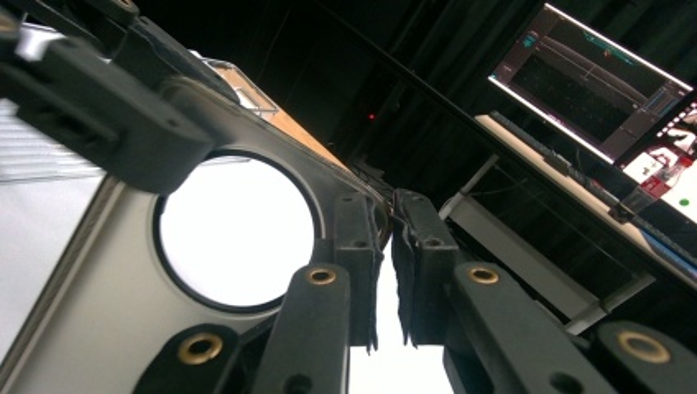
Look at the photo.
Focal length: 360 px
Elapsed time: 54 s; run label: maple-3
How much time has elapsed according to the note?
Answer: The elapsed time is 54 seconds.
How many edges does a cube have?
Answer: A cube has 12 edges.
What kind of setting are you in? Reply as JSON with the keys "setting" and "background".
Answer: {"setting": "indoor robot workspace", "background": "dark, with a desk and lit screens"}
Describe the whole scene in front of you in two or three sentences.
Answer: My black gripper jaws, fitted with brass-coloured bushings, are in the foreground, and beside them is a grey panel with a bright white circle rimmed in black. Part of another black mechanical arm or gripper reaches in at the upper left. In the dark background, lit screens stand on a desk, and the view is tilted.
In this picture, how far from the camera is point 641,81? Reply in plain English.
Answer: The picture puts point 641,81 at a depth of 4 ft.
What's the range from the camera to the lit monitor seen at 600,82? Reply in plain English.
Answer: The camera sees the lit monitor seen at 600,82 at a depth of 5 ft.
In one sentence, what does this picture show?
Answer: It shows a tilted close-up of black gripper jaws next to a grey panel with a bright white circle, with lit screens on a desk in a dark room behind.
